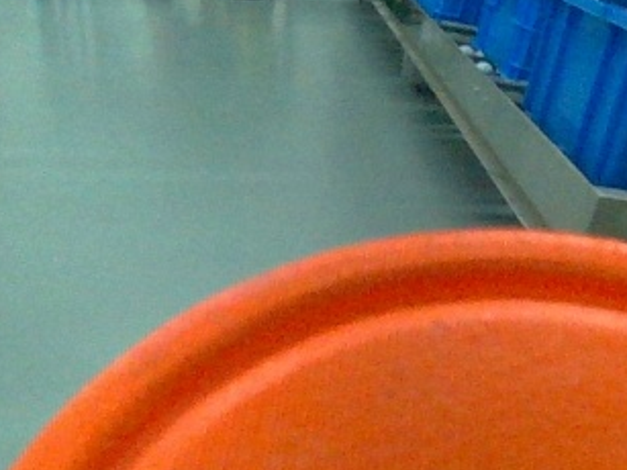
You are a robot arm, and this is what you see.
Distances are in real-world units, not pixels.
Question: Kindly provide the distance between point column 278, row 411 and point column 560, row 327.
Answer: 0.036 m

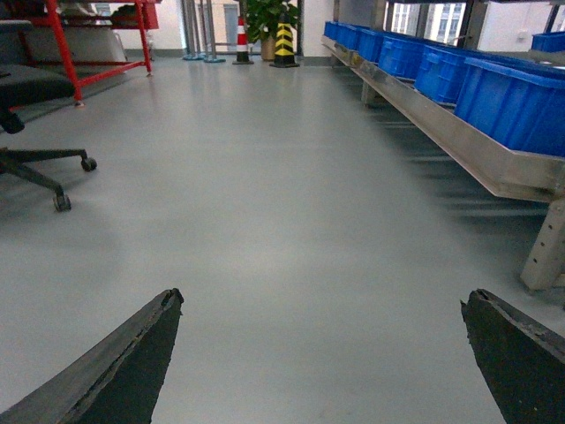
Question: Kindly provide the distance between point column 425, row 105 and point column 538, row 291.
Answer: 0.673 m

